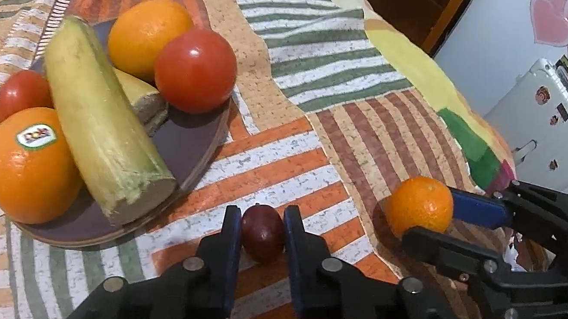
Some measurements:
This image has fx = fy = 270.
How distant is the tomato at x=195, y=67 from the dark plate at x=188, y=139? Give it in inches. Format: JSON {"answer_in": 1.7}
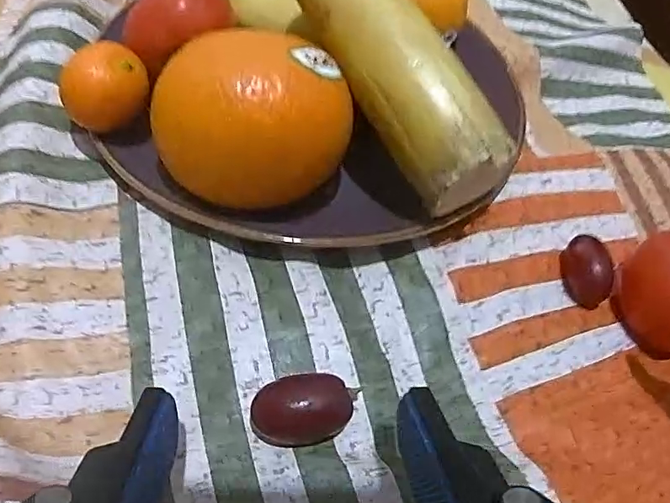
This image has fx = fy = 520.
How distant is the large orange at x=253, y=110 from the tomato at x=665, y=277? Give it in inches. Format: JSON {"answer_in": 6.2}
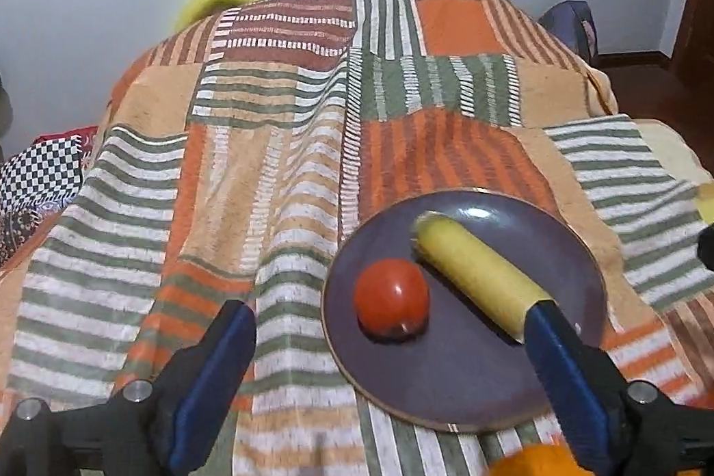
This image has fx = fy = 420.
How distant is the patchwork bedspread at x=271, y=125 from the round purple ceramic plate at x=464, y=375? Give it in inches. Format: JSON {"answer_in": 12.8}
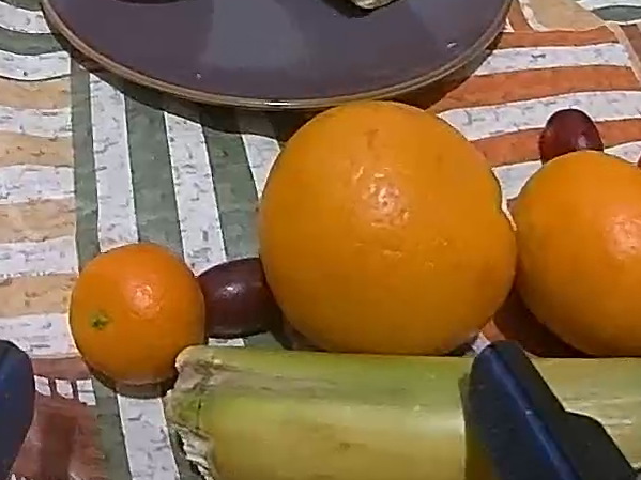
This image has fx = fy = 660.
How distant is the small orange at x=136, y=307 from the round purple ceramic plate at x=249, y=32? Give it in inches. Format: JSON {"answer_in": 4.9}
